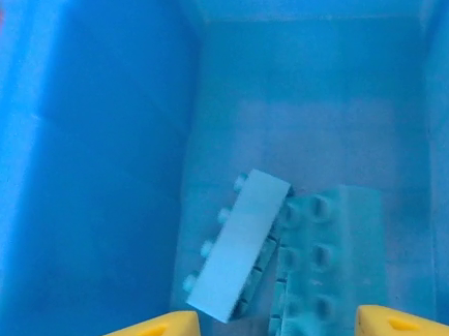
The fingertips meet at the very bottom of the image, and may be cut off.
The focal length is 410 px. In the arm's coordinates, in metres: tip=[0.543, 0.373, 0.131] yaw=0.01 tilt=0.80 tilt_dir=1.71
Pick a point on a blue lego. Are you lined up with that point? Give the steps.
Blue lego: pixel (242, 250)
Spot straight below the gripper: (295, 325)
Error right in the picture ~ -0.023 m
Error up in the picture ~ 0.029 m
Picture right, in the arm's axes = (cos(yaw), sin(yaw)) = (cos(0.01), sin(0.01)) = (1.000, 0.010)
Picture up, in the arm's axes = (-sin(yaw), cos(yaw)) = (-0.010, 1.000)
Move = error right * picture right + error up * picture up = -0.023 * (1.000, 0.010) + 0.029 * (-0.010, 1.000) = (-0.023, 0.029) m
Target = tip + move = (0.543, 0.373) + (-0.023, 0.029) = (0.520, 0.402) m
Length of the move = sqrt((-0.023)**2 + 0.029**2) = 0.037 m
Lined up (within 0.02 m)? 0.037 >= 0.02, so no
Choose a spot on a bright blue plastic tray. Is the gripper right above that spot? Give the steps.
Bright blue plastic tray: pixel (417, 64)
Spot straight below the gripper: (295, 325)
Error right in the picture ~ 0.066 m
Error up in the picture ~ 0.129 m
Picture right, in the arm's axes = (cos(yaw), sin(yaw)) = (cos(0.01), sin(0.01)) = (1.000, 0.010)
Picture up, in the arm's axes = (-sin(yaw), cos(yaw)) = (-0.010, 1.000)
Move = error right * picture right + error up * picture up = 0.066 * (1.000, 0.010) + 0.129 * (-0.010, 1.000) = (0.065, 0.130) m
Target = tip + move = (0.543, 0.373) + (0.065, 0.130) = (0.608, 0.503) m
Length of the move = sqrt(0.065**2 + 0.130**2) = 0.145 m
Lined up (within 0.02 m)? 0.145 >= 0.02, so no
